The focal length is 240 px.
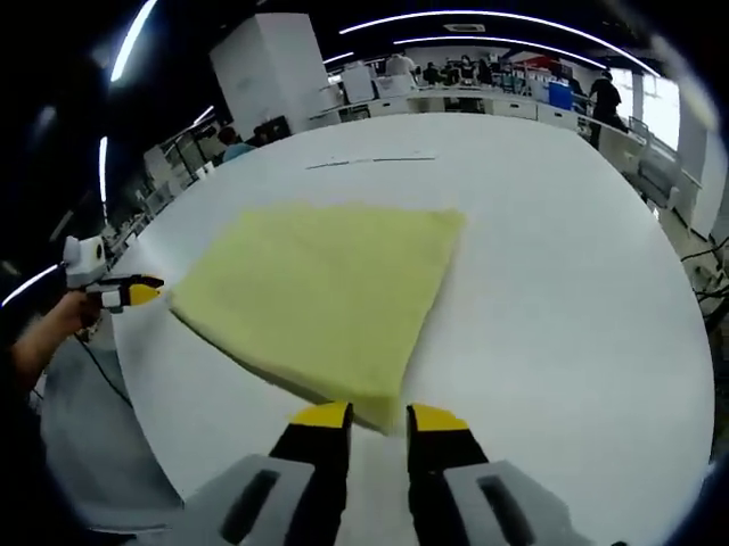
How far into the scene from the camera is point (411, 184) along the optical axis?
1.048ft

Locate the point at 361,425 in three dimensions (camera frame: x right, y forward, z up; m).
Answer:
(-0.008, 0.133, -0.083)

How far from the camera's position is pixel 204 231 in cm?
42.8

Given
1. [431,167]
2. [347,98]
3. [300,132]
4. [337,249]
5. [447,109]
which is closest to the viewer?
[337,249]

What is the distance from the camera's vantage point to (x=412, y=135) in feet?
1.694

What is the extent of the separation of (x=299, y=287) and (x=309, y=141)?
81.0cm

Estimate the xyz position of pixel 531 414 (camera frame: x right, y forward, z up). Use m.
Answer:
(0.097, 0.111, -0.075)

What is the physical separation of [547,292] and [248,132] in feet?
10.791

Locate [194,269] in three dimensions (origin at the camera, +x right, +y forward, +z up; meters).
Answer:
(-0.302, 0.316, 0.040)

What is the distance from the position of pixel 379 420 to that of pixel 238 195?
634 millimetres

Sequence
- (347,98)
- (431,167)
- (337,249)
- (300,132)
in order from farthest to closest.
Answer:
(300,132) → (347,98) → (431,167) → (337,249)

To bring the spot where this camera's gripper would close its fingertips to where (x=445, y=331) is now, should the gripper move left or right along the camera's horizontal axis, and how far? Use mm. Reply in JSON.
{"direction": "right", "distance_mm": 39}

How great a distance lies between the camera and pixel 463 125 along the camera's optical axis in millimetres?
545

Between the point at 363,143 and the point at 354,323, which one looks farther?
the point at 363,143

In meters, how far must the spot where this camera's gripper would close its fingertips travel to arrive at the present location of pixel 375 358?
0.036

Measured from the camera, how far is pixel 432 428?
86 mm

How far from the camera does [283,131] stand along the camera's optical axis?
2026mm

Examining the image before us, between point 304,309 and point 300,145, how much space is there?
0.838 m

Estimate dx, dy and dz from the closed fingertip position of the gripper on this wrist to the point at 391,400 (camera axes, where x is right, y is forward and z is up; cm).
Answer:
(-0.1, 1.1, -1.3)

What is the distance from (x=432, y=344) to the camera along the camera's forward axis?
0.160m

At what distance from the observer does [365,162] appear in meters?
0.428

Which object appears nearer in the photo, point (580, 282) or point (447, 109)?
point (580, 282)

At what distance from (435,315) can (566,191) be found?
0.307m

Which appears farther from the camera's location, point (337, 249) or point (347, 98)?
point (347, 98)

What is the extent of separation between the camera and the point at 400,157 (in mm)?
408

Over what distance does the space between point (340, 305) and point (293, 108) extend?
2808 mm

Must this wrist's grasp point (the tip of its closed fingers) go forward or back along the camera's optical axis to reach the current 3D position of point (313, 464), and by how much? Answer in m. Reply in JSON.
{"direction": "back", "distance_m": 0.066}
